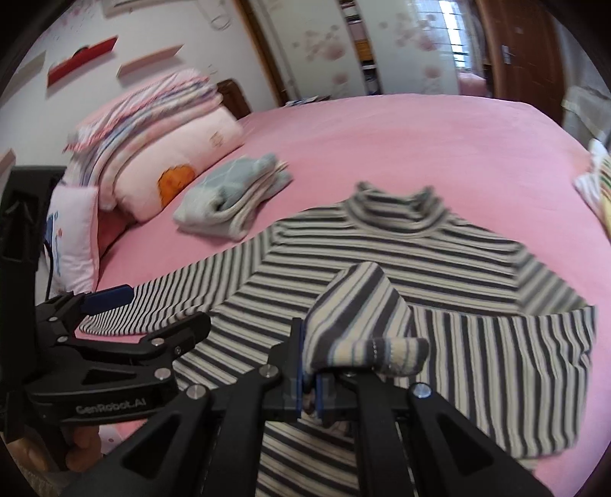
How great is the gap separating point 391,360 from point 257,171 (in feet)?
1.38

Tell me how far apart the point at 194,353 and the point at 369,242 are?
264mm

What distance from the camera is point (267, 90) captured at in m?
1.84

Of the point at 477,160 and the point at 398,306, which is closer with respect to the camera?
the point at 398,306

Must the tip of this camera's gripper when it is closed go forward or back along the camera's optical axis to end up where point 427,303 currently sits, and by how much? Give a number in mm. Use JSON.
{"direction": "forward", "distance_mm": 83}

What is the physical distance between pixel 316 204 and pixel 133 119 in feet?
2.38

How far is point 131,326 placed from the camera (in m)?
0.32

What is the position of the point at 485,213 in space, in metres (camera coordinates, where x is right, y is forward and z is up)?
(0.268, 0.267, 0.075)

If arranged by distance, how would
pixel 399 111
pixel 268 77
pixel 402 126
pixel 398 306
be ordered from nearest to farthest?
1. pixel 398 306
2. pixel 402 126
3. pixel 399 111
4. pixel 268 77

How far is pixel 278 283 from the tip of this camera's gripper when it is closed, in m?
0.17

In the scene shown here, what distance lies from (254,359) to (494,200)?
1.369 feet

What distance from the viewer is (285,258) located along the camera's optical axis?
0.32 m

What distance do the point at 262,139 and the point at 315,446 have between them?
3.545ft

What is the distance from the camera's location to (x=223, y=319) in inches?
10.99

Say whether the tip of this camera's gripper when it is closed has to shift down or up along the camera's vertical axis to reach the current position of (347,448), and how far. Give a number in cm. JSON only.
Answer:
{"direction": "down", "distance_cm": 11.6}

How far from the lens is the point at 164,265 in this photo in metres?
0.43

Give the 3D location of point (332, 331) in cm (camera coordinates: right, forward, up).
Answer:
(1.1, 9.3, -2.8)

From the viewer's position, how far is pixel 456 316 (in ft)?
0.62

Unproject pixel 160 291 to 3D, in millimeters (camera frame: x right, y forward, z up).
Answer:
(-273, 374, -52)

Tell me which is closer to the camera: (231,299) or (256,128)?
(231,299)

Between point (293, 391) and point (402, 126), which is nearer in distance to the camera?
point (293, 391)

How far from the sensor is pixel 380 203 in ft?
0.95

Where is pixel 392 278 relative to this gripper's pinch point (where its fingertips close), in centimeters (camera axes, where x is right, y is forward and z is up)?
(9.4, 11.7, 2.0)

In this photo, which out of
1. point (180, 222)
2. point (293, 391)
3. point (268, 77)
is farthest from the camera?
point (268, 77)

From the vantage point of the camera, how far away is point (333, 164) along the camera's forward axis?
0.51m

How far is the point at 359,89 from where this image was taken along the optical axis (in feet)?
5.26
